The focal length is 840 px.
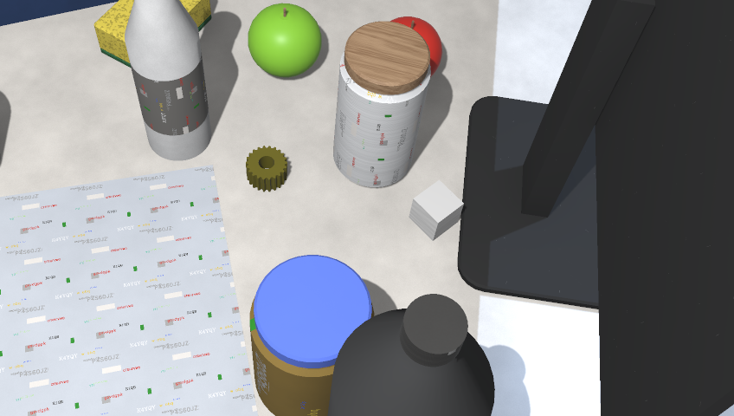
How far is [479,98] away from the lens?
86.6cm

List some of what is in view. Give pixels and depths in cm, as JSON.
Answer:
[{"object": "jar", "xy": [380, 102], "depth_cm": 68.5}, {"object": "block", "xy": [435, 210], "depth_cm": 75.1}, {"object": "gear", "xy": [263, 174], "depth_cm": 77.1}]

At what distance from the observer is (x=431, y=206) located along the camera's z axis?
753 mm

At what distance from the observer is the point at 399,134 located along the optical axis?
72.7 centimetres

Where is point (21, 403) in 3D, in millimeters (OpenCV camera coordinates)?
(-272, 153, 664)

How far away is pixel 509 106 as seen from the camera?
850 millimetres

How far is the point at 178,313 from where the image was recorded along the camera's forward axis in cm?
71.5

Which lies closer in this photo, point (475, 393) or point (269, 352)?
point (475, 393)

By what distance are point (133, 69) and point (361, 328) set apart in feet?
1.172

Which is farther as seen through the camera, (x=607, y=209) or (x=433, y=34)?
(x=433, y=34)

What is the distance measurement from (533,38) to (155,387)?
535 mm

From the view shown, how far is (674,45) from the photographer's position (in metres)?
0.509

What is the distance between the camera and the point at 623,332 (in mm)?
523

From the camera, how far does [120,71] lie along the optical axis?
2.777 ft

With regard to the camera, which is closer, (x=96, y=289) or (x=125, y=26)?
(x=96, y=289)

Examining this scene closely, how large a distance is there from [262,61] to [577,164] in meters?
0.322

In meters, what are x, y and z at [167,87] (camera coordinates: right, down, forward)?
(-0.167, -0.100, 0.706)

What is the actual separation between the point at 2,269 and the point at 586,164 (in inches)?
21.35
